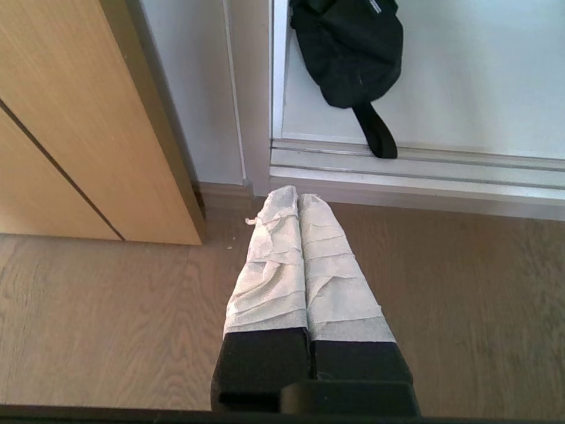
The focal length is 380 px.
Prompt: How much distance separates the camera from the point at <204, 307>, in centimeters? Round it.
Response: 70 centimeters

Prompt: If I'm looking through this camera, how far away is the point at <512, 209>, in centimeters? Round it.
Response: 80 centimeters

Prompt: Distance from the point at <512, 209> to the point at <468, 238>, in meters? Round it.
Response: 0.11 meters

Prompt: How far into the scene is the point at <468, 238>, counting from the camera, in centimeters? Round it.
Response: 79 centimeters

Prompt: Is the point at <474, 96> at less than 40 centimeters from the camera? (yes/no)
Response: no

